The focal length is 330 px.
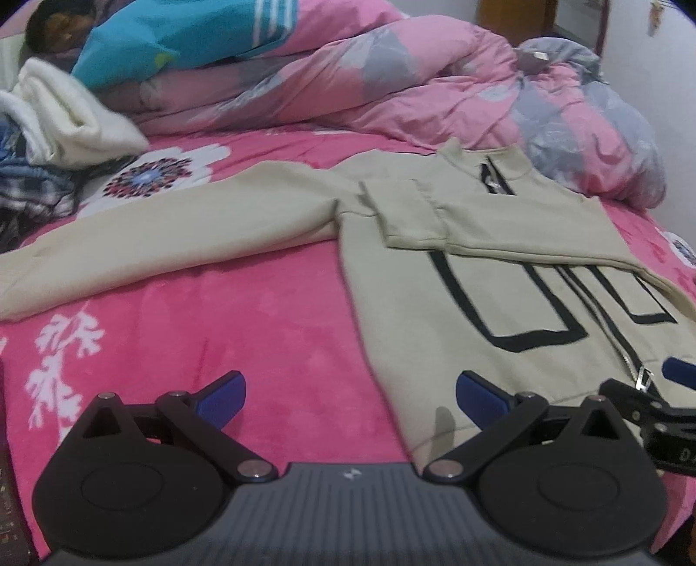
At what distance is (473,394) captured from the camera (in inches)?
4.80

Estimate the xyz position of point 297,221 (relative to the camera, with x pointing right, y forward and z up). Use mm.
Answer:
(-44, 264, 64)

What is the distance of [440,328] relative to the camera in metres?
0.220

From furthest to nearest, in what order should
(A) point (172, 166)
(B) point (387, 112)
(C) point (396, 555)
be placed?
(B) point (387, 112) > (A) point (172, 166) > (C) point (396, 555)

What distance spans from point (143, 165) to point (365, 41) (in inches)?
18.67

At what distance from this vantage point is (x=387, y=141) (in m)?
0.556

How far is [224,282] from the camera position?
0.763 feet

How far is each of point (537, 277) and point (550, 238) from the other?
8.5cm

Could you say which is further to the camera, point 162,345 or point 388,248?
point 388,248

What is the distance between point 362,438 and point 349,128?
0.604 meters

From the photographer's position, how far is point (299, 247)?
278 millimetres

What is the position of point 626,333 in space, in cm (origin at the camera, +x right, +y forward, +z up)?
(26.7, 22.7, -3.4)

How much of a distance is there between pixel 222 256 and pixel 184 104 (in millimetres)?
455

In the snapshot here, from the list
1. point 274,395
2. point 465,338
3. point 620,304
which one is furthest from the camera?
point 620,304

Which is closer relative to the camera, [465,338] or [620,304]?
[465,338]

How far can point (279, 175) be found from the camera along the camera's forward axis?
0.356 meters

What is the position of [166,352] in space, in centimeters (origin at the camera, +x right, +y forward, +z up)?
(-11.6, 18.0, -3.4)

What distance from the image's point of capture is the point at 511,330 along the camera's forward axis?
22.9 cm

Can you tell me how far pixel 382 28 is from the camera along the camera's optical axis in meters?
0.509

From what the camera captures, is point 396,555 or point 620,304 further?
point 620,304

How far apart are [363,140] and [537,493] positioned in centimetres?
58.4

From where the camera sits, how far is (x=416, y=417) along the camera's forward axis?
16.3 centimetres

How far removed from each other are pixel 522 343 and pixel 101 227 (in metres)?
0.397
